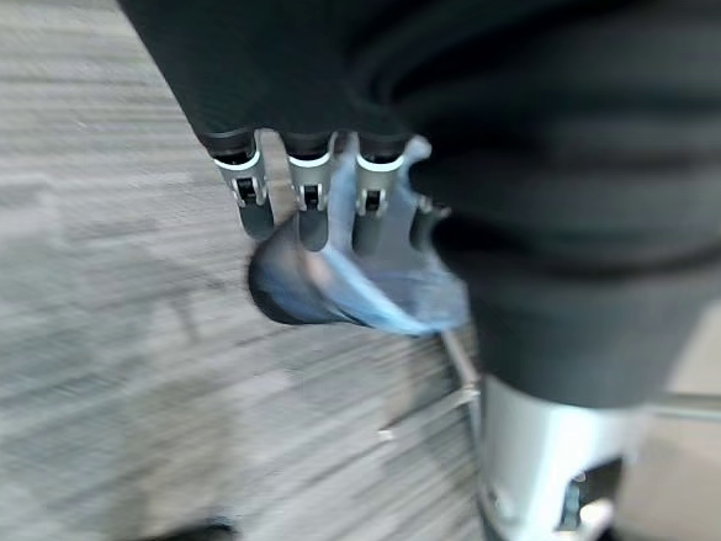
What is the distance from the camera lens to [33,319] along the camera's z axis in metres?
0.489

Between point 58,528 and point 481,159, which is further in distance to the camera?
point 58,528

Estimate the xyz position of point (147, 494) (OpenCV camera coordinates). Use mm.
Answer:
(-291, 307, 512)

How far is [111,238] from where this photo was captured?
54.8 centimetres

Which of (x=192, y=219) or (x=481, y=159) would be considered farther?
(x=192, y=219)

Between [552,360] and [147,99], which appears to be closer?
[552,360]

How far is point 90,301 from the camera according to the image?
522 millimetres

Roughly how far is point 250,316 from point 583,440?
60.8 cm

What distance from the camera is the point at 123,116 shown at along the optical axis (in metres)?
0.582

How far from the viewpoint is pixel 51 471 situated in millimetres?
467

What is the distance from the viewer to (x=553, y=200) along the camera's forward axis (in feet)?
0.168

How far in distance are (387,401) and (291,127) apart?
2.358 ft

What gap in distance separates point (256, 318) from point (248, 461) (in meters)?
0.224

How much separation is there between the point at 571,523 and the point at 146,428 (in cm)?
59.4

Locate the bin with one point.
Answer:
[338, 281]

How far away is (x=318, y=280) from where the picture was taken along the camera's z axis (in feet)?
1.568

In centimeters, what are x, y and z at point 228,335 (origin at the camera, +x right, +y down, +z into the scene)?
(-20.6, 10.3, 60.3)

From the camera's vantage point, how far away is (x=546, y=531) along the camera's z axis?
0.066 metres
